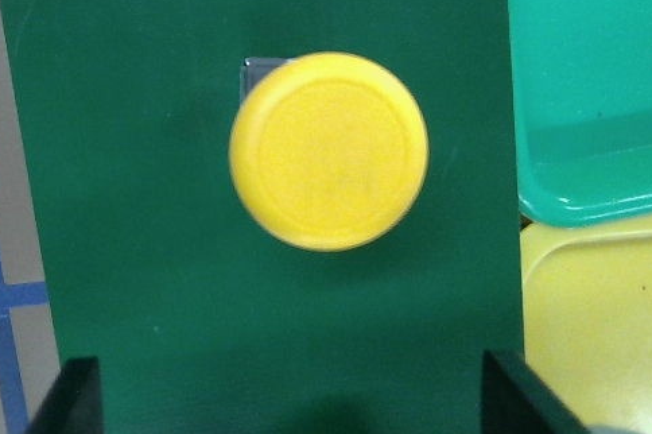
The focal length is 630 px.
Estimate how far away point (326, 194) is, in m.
0.140
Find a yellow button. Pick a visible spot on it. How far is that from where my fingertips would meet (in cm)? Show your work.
Where the fingertips would meet: pixel (287, 370), depth ≈ 16.0 cm
Yellow button: pixel (329, 135), depth ≈ 13.8 cm
Forward = object depth - fingertip depth = 13.8 - 16.0 = -2.2 cm
Right of the fingertips ≈ 0.7 cm
Down from the fingertips ≈ -6.0 cm
Distance = √(forward² + right² + down²) = √((-2.2)² + 0.7² + (-6.0)²) = 6.4 cm
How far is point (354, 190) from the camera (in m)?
0.140
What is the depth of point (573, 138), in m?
0.260
